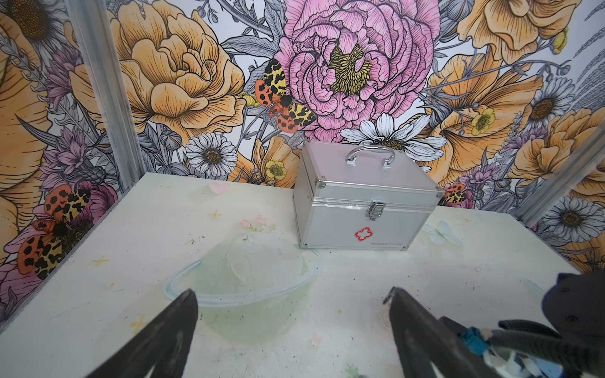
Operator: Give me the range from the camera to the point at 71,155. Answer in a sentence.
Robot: The camera sees the point at 71,155 at a depth of 38.3 centimeters.
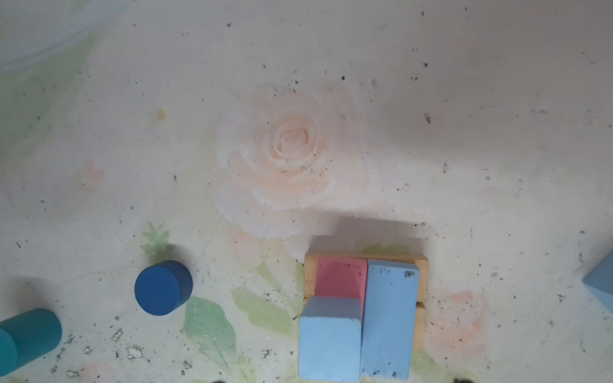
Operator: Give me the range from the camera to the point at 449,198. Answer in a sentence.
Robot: The camera sees the point at 449,198 at a depth of 20.0 centimeters.
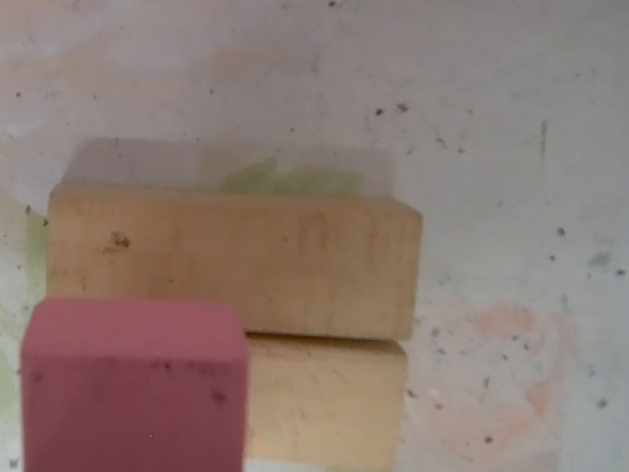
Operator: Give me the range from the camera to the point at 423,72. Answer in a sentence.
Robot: The camera sees the point at 423,72 at a depth of 14.2 centimeters.
